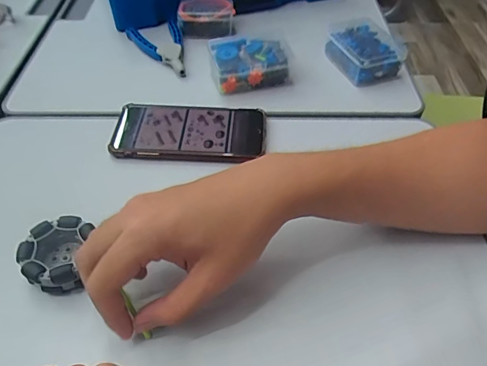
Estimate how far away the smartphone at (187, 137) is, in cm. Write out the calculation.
Opposite edges: (114, 130), (266, 137)
True size across the view ≈ 16.3 cm
Size in pixels = √((266 − 114)² + (137 − 130)²) = 152 px
Focal length ≈ 400 px
Distance = focal length × true size ÷ size in pixels = 400 × 16.3 ÷ 152 = 42.9 cm
